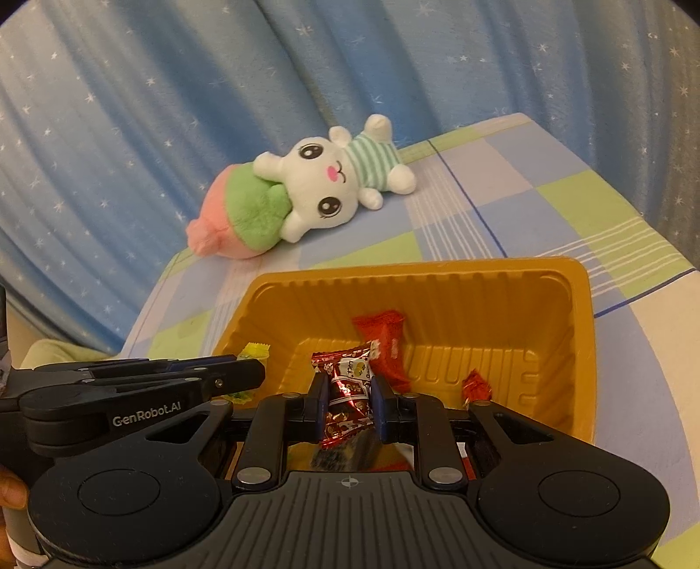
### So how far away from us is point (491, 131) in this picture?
422 mm

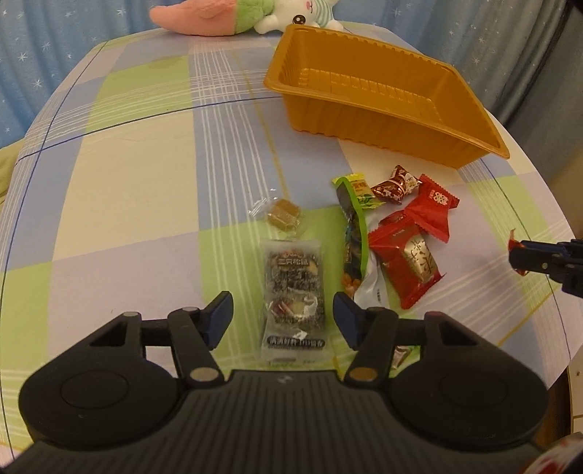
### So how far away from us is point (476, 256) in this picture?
219 mm

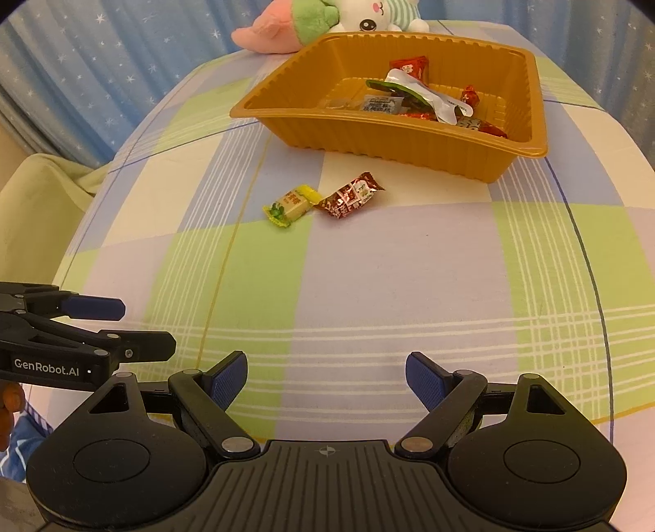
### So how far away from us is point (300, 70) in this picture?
297 mm

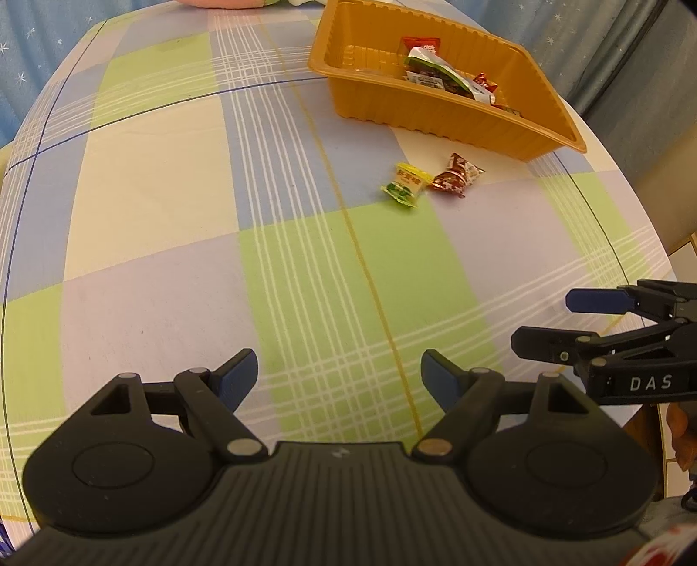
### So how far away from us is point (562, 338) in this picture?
139 mm

